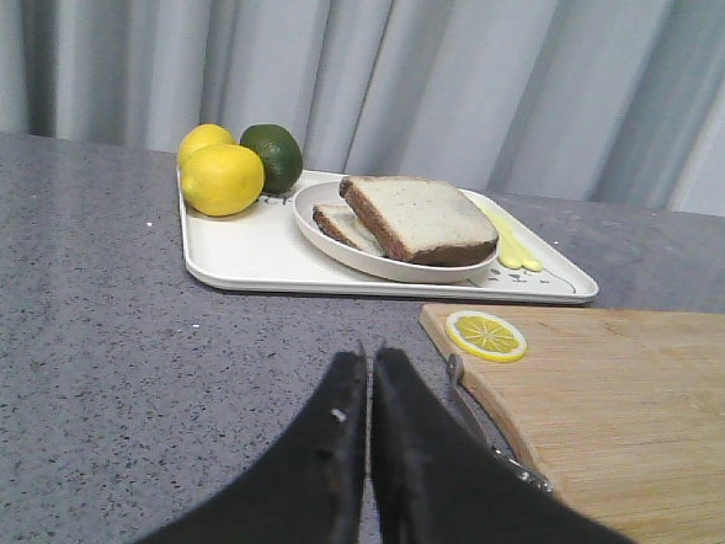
Q1. Give the depth of the point at <328, 232> relative to the camera. Measure in centimetres.
A1. 54.9

Q2. Which has the larger distance to the camera, the point at <719, 229> or the point at <486, 490>?
A2. point at <719, 229>

Q3. So how far away from us is the point at <401, 139> in this picture? Measure in centimetres.
A3. 81.9

Q4. Who's farther from the camera here, the point at <15, 26> or the point at <520, 414>?
A4. point at <15, 26>

Q5. What is the true 3D distance from the point at <15, 26> to the point at <401, 139>? Measure in centimetres.
A5. 46.2

Q6. Q: distance between the point at <520, 414> and the point at <78, 452>? Measure in centimetres.
A6. 23.5

Q7. Depth reading at the point at <78, 452>? Measure in centimetres.
A7. 28.9

Q8. Give the 3D distance separating the point at <328, 232> and the point at <486, 490>. Measure in centimetres.
A8. 48.4

